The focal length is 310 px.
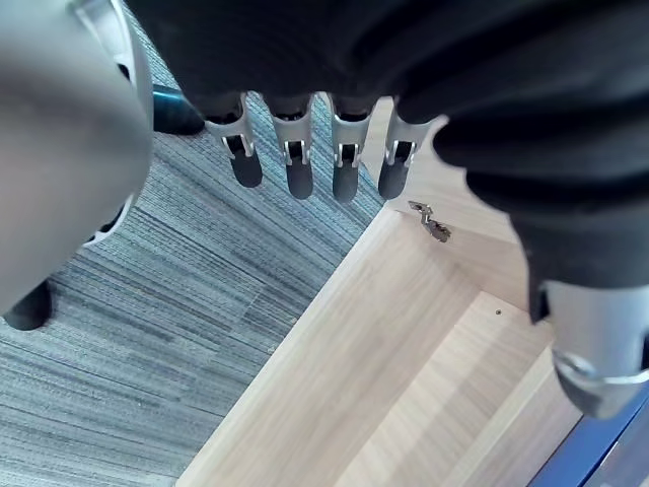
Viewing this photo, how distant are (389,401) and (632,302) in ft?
2.691

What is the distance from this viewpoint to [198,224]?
57.7 cm

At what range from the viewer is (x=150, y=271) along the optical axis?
0.570 metres

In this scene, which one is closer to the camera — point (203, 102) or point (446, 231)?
point (203, 102)

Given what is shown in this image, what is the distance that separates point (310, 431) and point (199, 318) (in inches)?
14.89

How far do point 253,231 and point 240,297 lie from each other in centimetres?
14.5

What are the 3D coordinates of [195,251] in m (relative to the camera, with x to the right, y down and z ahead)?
(-0.267, -0.002, 0.589)

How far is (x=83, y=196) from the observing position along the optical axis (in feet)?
0.433

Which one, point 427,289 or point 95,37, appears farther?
point 427,289

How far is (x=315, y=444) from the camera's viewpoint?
0.743m

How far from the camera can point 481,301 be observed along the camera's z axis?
0.789 m

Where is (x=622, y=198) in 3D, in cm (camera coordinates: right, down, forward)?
(4.9, -0.9, 5.2)

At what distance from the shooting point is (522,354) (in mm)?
658

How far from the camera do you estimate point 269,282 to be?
2.177 feet

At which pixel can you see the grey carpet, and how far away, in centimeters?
(153, 305), 58.9 centimeters

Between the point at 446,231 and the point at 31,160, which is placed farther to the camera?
the point at 446,231

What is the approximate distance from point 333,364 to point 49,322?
541 millimetres

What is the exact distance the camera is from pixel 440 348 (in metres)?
0.805
